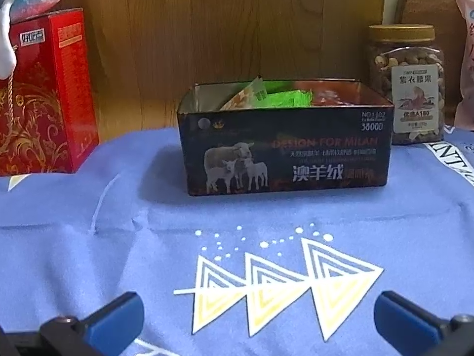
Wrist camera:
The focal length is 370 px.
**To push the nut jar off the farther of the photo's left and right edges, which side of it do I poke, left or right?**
Right

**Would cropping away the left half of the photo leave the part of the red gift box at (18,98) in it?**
No

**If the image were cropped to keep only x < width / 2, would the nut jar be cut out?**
Yes

